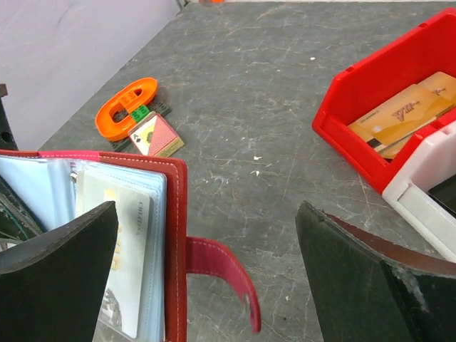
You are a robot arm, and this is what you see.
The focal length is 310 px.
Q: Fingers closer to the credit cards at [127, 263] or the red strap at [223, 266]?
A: The red strap
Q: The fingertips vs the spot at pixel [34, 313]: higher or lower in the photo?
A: Higher
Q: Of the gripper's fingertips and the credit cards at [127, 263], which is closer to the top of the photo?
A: The gripper's fingertips
